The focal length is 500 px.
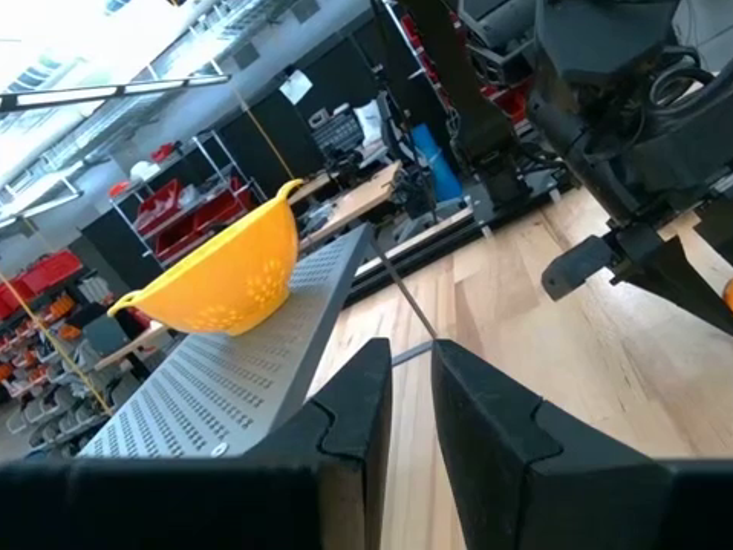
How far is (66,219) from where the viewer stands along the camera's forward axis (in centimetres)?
492.6

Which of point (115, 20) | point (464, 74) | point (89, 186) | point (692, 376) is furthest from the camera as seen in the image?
point (89, 186)

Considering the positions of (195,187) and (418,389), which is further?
(195,187)

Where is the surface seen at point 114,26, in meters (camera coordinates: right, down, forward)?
(-2.122, -2.083, 4.149)

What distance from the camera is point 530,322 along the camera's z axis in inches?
18.50

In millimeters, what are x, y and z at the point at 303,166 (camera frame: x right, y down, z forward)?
(-630, -1090, 4990)

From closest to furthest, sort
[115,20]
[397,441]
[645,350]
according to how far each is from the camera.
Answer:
1. [645,350]
2. [397,441]
3. [115,20]

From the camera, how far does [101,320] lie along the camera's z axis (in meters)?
2.660

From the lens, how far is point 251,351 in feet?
1.151

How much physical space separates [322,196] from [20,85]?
2.530 meters

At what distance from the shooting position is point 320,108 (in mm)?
4810

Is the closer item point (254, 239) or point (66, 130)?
point (254, 239)

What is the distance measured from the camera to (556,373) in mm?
389

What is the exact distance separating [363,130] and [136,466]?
4.881m

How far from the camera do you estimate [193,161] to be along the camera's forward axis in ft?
16.509

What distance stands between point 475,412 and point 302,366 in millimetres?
206

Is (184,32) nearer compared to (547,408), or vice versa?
(547,408)

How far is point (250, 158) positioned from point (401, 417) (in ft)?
15.892

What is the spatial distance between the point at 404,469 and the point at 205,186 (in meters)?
5.142

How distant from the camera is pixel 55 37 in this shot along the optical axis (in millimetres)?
3874

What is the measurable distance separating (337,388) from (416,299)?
60.9cm

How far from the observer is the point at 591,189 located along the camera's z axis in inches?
13.25

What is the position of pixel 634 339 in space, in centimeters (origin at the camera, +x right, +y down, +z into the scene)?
(20.1, 4.8, 36.8)
